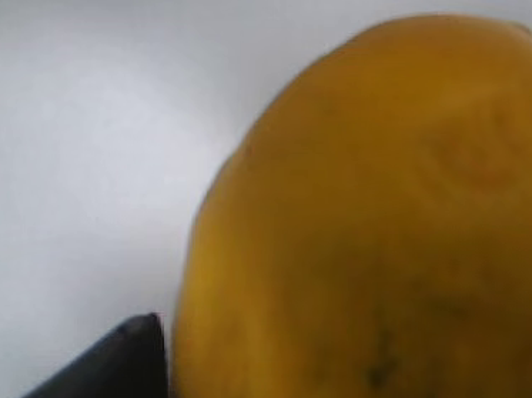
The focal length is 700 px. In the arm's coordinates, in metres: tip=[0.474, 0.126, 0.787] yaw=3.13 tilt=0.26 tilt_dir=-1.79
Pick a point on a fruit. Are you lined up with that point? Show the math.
Fruit: pixel (368, 353)
Going straight down, the gripper lands at: (363, 372)
Gap right in the picture ≈ -0.002 m
Gap up in the picture ≈ 0.017 m
Picture right, in the arm's axes = (cos(yaw), sin(yaw)) = (cos(3.13), sin(3.13)) = (-1.000, 0.012)
Picture up, in the arm's axes = (-sin(yaw), cos(yaw)) = (-0.012, -1.000)
Move = gap right × picture right + gap up × picture up = -0.002 × (-1.000, 0.012) + 0.017 × (-0.012, -1.000) = (0.002, -0.017) m
Target = tip + move = (0.474, 0.126) + (0.002, -0.017) = (0.476, 0.109) m
Distance to move = √(0.002² + (-0.017)²) = 0.017 m
Lined up (within 0.02 m)? 0.017 < 0.02, so yes
